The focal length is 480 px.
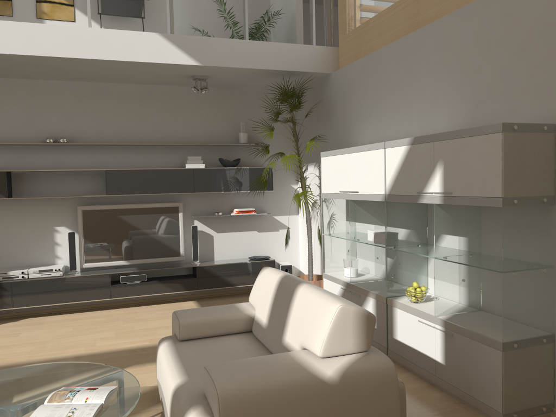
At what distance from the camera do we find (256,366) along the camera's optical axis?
2.30 m

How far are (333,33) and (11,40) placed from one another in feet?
11.2

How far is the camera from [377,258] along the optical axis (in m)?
4.55

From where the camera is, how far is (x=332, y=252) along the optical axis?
16.6 feet

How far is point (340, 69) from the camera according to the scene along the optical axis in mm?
5345

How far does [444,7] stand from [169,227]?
3903 mm

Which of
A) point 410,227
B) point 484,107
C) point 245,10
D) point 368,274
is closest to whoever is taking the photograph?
point 484,107

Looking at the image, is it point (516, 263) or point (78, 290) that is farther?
point (78, 290)

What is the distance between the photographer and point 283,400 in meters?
2.14

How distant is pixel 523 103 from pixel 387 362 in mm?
1871

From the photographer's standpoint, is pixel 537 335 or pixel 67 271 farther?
pixel 67 271

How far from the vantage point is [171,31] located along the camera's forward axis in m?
4.97

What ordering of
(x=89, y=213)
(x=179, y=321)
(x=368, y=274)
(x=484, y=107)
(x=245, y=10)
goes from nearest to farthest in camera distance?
(x=179, y=321), (x=484, y=107), (x=368, y=274), (x=245, y=10), (x=89, y=213)

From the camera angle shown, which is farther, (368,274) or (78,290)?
(78,290)

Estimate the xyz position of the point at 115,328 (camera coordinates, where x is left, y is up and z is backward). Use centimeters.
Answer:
(168, -123, -496)

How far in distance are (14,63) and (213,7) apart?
3367 mm

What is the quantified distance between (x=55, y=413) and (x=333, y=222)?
333 centimetres

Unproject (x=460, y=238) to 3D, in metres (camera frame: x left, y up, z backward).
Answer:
(-1.27, -0.21, -3.37)

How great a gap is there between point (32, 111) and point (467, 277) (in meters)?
4.92

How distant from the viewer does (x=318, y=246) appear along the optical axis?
6.09m

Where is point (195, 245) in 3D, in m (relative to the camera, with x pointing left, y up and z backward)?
(1.04, -0.47, -6.07)

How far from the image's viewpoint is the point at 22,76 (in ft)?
17.5

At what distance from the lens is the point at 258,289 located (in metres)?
3.36
